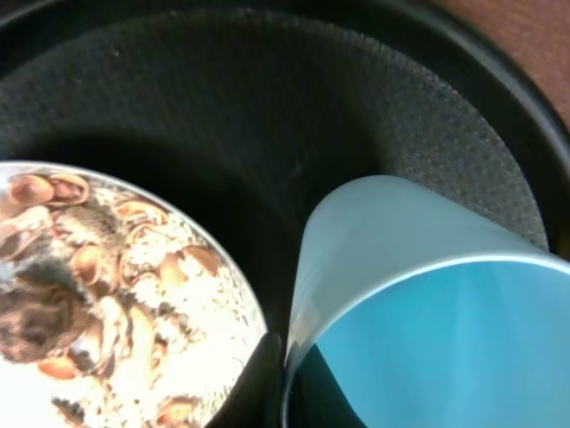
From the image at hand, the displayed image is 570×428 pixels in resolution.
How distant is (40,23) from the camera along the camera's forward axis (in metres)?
0.139

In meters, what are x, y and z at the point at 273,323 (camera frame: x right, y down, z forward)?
(-0.006, 0.055, 0.193)

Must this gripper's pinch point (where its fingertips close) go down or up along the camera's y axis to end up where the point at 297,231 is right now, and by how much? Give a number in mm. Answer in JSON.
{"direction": "up", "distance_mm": 27}

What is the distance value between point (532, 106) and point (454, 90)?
31mm

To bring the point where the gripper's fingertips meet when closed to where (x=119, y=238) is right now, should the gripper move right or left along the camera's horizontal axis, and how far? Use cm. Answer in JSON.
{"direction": "left", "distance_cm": 7.0}

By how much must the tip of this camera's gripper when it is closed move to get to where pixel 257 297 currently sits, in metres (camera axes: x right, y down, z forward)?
(-0.014, 0.006, 0.093)

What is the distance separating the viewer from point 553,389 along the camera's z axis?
110mm

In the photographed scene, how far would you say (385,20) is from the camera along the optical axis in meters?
0.148

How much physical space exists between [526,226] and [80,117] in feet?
0.694

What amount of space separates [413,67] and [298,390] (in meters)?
0.142

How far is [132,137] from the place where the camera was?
16.2 centimetres

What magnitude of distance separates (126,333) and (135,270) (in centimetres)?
3.1

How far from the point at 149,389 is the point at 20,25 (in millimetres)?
163

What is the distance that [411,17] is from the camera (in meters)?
0.144

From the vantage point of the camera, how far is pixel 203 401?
19.6cm

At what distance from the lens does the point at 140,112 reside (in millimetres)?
159

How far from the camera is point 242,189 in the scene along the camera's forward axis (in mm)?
173

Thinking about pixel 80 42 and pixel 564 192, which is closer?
pixel 80 42

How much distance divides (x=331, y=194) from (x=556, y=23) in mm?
125

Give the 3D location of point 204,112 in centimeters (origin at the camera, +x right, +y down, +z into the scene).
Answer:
(-3.4, -4.3, 16.2)

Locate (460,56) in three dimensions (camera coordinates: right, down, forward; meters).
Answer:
(0.070, -0.063, 0.152)

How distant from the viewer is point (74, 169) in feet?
0.492

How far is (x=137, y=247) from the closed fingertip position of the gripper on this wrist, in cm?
9.5
